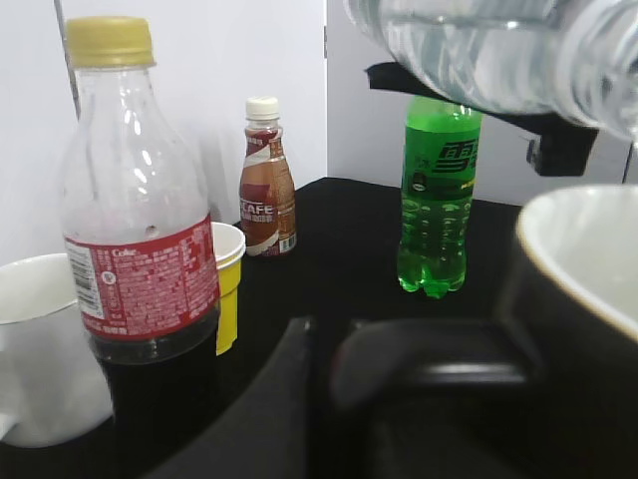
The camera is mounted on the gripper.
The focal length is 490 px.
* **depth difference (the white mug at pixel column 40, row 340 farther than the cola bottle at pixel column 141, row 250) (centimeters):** 7.9
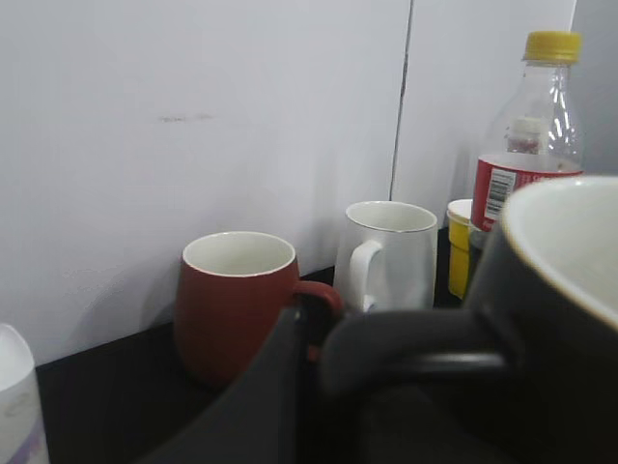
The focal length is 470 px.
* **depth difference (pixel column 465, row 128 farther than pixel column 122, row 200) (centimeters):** 36.2
